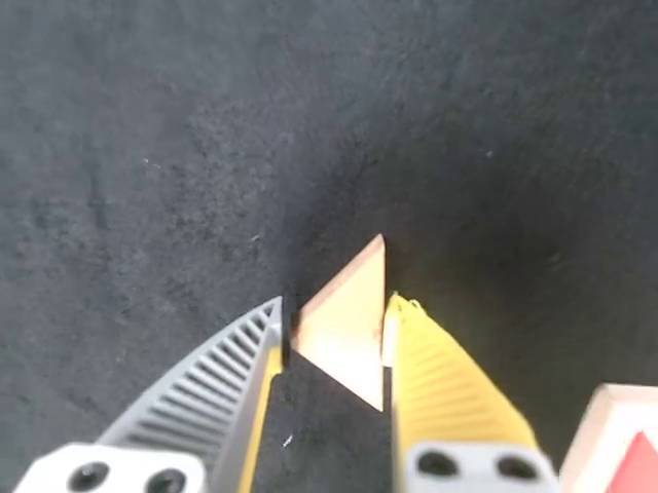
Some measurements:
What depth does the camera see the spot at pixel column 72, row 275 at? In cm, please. 12.9 centimeters
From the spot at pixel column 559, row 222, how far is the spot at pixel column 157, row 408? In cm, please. 10.3 centimeters
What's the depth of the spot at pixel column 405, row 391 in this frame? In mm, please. 93 millimeters
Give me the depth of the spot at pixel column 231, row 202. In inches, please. 4.7 inches
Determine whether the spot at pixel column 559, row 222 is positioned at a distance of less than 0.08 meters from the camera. Nope
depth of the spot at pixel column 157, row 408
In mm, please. 88 millimeters
